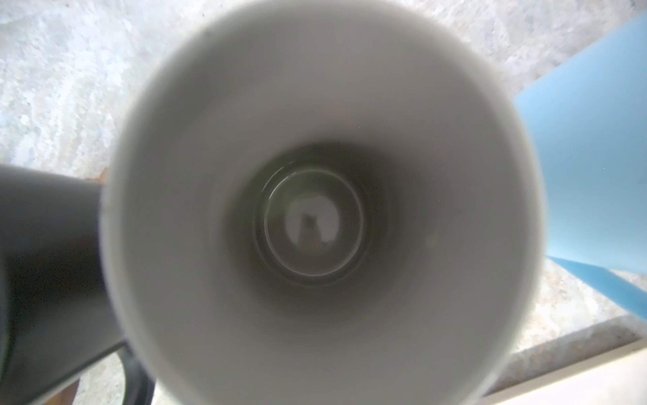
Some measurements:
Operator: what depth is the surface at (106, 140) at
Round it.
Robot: 16 cm.
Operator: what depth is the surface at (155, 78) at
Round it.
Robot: 4 cm.
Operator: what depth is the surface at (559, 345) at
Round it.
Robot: 16 cm.
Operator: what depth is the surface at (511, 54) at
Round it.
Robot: 17 cm.
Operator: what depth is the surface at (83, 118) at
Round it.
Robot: 16 cm.
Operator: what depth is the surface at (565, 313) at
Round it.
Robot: 16 cm.
